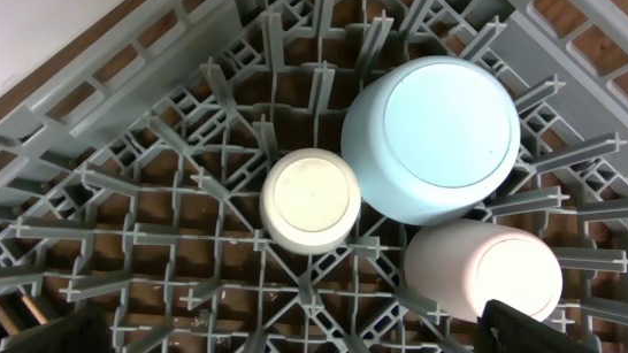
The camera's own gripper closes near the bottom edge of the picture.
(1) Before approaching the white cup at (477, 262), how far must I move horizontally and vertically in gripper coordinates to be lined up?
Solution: Move the gripper 11.2 centimetres right and 5.4 centimetres down.
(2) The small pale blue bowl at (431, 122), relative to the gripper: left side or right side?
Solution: Right, no doubt.
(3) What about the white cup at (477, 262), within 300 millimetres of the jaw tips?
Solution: Yes
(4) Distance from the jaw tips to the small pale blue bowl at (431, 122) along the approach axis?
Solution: The small pale blue bowl at (431, 122): 16.0 centimetres.
